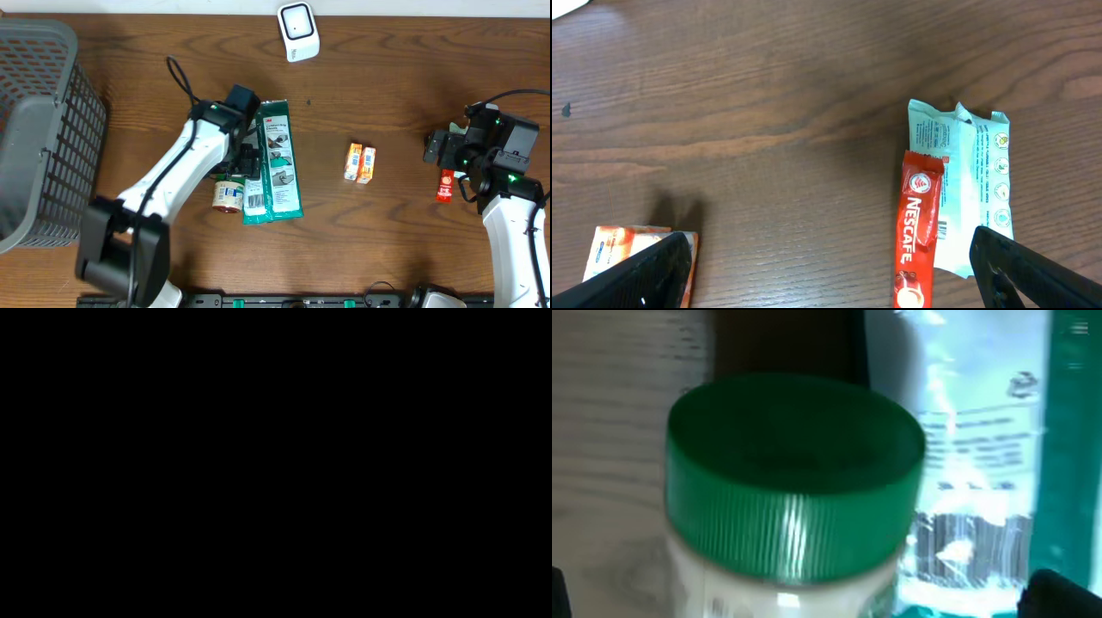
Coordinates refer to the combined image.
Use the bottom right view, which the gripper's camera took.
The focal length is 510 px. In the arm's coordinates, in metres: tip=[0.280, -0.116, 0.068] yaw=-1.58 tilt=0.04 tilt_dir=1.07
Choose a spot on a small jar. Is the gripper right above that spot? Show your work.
Small jar: pixel (784, 557)
Going straight down, the gripper lands at: (787, 548)
Error right in the picture ≈ -0.001 m
Error up in the picture ≈ -0.002 m
Picture right, in the arm's axes = (cos(yaw), sin(yaw)) = (cos(-1.58), sin(-1.58)) = (-0.009, -1.000)
Picture up, in the arm's axes = (-sin(yaw), cos(yaw)) = (1.000, -0.009)
Move = error right × picture right + error up × picture up = -0.001 × (-0.009, -1.000) + (-0.002) × (1.000, -0.009) = (-0.002, 0.001) m
Target = tip + move = (0.280, -0.116) + (-0.002, 0.001) = (0.278, -0.115) m
Distance to move = √((-0.002)² + 0.001²) = 0.002 m
Lined up (within 0.02 m)? 0.002 < 0.02, so yes
